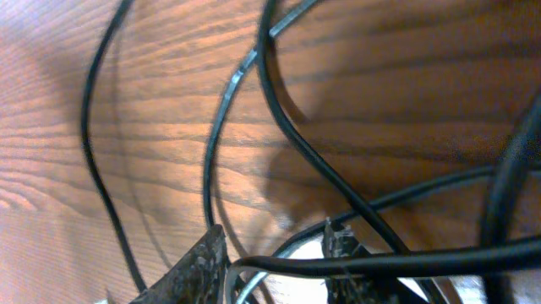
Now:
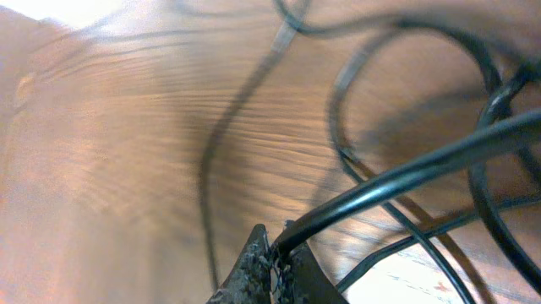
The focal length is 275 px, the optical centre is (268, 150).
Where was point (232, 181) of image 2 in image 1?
[109, 126]
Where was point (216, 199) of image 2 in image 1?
[102, 154]
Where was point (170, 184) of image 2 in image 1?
[54, 155]
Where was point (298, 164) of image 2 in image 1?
[170, 71]
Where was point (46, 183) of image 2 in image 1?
out of view
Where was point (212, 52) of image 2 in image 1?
out of view
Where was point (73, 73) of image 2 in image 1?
out of view
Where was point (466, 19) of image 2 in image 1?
out of view
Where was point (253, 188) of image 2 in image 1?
[132, 125]
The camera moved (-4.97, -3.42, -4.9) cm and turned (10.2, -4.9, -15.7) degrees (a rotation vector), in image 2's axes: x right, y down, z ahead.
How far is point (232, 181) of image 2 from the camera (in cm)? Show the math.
Match in image 1: (109, 126)
Lens distortion: small
Corrected for the turn = (109, 126) rotated by (-10.2, 4.9, 15.7) degrees = (146, 138)
Shift in x = 146 − 232 = -86 px
Pixels from centre = 146 − 268 = -122 px
Depth = (focal length × move right − pixels from centre × move ahead) ÷ shift = (275 × (-4.97) − (-122) × (-4.9)) ÷ (-86) = (-1366.75 − 597.8) ÷ (-86) = -1964.55 ÷ (-86) = 22.8 cm
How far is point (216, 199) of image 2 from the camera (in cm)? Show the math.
Match in image 1: (102, 154)
Lens distortion: small
Corrected for the turn = (102, 154) rotated by (-10.2, 4.9, 15.7) degrees = (130, 161)
Shift in x = 130 − 216 = -86 px
Pixels from centre = 130 − 268 = -138 px
Depth = (focal length × move right − pixels from centre × move ahead) ÷ shift = (275 × (-4.97) − (-138) × (-4.9)) ÷ (-86) = (-1366.75 − 676.2) ÷ (-86) = -2042.95 ÷ (-86) = 23.8 cm
